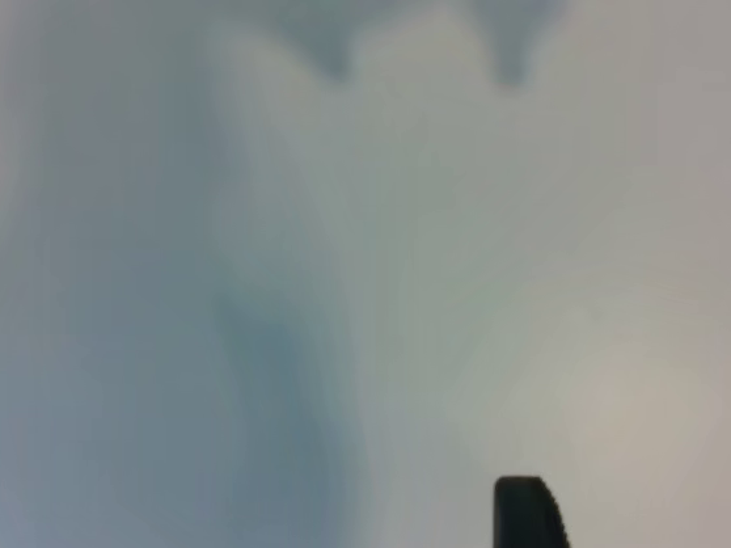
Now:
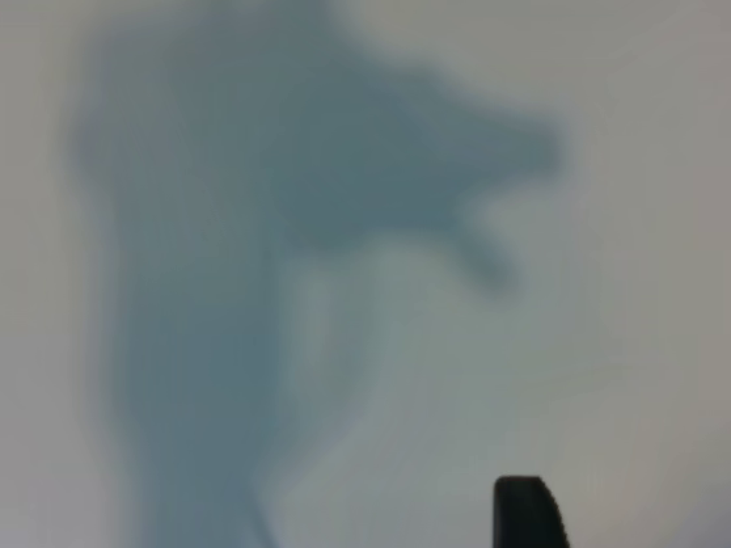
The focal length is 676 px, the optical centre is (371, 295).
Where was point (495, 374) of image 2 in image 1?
out of view
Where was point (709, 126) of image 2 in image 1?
out of view
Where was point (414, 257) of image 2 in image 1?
out of view
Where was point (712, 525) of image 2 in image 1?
out of view
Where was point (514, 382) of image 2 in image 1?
out of view
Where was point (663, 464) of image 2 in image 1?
out of view
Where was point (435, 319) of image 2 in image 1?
out of view
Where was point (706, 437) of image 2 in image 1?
out of view
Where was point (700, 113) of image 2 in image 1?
out of view
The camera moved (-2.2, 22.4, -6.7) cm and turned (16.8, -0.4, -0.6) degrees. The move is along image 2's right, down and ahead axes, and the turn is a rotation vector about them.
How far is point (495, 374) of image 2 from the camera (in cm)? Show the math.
Match in image 1: out of view, so can't triangulate
Depth by eye: about 24.4 cm
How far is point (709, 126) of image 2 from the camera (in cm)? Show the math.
Match in image 1: out of view, so can't triangulate
Depth by eye: about 23.2 cm
